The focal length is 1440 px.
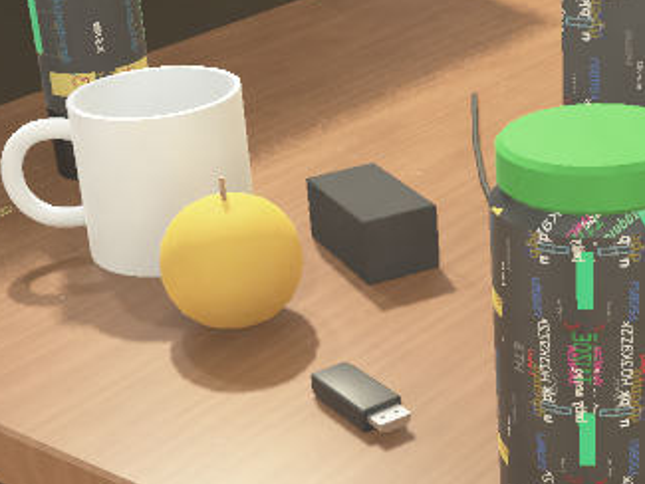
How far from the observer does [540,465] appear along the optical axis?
0.45 meters

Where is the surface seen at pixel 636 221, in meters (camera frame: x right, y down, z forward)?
(0.090, -0.006, 0.409)

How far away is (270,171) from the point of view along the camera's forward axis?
815 mm

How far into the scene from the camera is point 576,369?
42.6 cm

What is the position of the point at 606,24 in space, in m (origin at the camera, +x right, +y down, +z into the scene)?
(0.104, -0.080, 0.526)

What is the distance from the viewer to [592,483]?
44.0 centimetres

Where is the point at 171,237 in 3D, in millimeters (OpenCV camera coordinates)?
(-64, -2, 618)

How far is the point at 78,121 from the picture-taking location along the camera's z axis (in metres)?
0.68

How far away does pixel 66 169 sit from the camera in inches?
32.62

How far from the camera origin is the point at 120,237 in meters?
0.69

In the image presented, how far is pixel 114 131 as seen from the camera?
0.67m

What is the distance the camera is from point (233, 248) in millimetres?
604
